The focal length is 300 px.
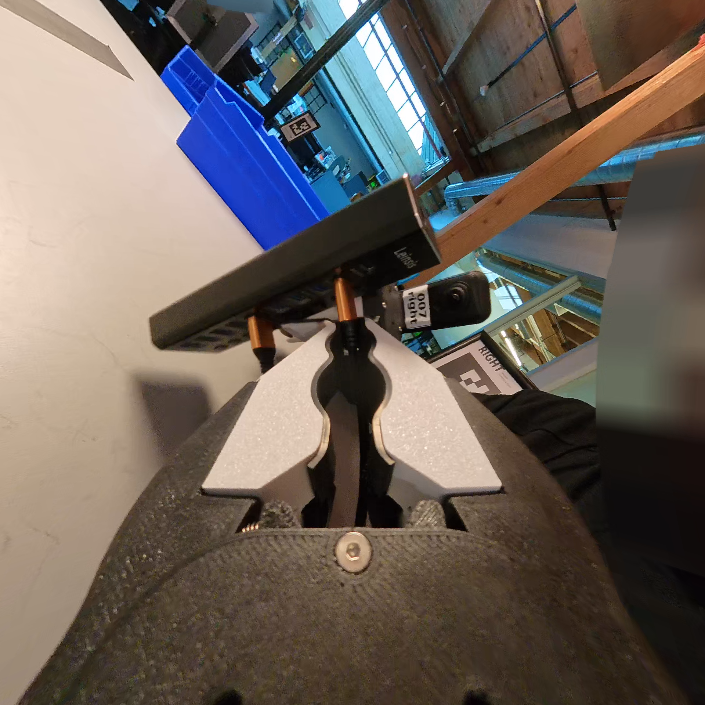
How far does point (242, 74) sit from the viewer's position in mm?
1756

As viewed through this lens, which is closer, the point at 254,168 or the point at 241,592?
the point at 241,592

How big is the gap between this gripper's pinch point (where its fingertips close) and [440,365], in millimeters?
697

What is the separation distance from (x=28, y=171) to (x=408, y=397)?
286 mm

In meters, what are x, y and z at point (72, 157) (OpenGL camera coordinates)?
(-0.222, 0.155, -0.235)

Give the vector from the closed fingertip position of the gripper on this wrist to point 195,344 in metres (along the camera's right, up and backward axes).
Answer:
(-0.091, -0.011, -0.019)

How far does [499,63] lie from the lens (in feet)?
11.98

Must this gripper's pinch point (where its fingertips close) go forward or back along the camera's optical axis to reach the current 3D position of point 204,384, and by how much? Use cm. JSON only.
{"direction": "forward", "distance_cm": 7.0}

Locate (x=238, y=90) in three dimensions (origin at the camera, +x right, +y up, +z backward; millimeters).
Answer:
(-1310, 3007, -3399)

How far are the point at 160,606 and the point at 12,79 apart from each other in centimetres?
38.5

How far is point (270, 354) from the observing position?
16.0 centimetres

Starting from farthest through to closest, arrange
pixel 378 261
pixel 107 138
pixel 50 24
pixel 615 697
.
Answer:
pixel 50 24 → pixel 107 138 → pixel 378 261 → pixel 615 697

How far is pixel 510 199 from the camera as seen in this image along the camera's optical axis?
5.162 ft

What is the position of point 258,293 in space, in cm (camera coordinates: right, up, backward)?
(-4.4, 2.7, -13.7)

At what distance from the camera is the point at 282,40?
16.318 ft

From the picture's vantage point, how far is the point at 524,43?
3.17 meters

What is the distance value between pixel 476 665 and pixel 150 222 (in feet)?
1.15

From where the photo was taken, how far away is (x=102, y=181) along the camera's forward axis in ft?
0.82

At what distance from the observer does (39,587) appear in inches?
4.19

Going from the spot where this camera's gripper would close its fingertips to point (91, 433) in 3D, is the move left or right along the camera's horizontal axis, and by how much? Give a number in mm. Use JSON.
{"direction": "left", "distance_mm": 128}

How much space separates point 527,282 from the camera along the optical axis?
4.15 metres

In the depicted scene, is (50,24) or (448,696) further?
(50,24)

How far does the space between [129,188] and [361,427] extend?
30.7cm

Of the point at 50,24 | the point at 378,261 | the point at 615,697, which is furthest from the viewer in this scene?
the point at 50,24

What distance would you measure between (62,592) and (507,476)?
0.16 m

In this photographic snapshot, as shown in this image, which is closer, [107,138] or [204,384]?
[204,384]

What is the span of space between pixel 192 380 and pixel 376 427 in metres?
0.18
